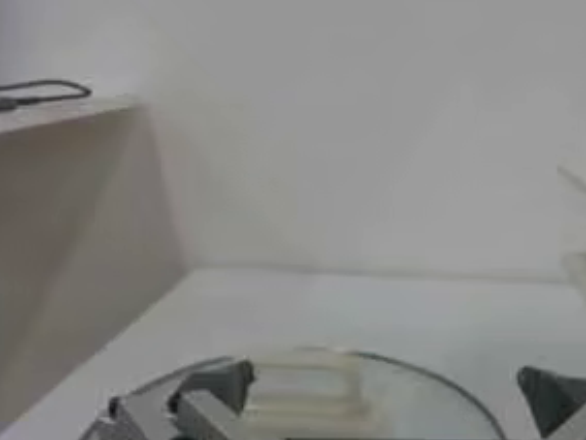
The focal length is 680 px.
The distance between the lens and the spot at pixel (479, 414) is forty-nine centimetres.
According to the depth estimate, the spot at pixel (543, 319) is sixty-three centimetres from the camera.
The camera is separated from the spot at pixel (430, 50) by seventy-two centimetres.
